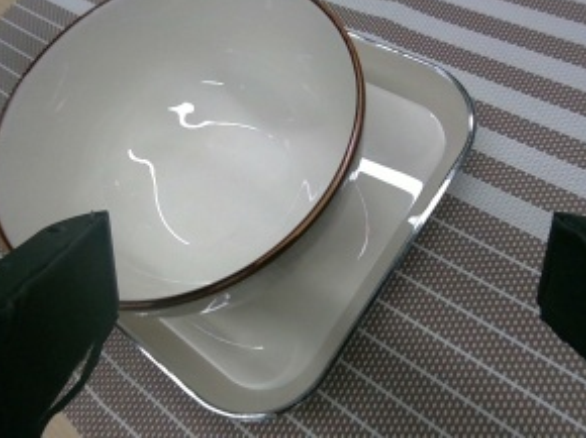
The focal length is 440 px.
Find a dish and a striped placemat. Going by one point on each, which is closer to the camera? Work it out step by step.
Dish: pixel (249, 352), depth: about 16.2 cm
Striped placemat: pixel (572, 37), depth: about 19.1 cm
Comparison: 16.2 < 19.1
Answer: dish
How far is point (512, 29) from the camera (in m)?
0.199
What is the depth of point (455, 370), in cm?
14.8
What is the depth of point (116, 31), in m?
0.159
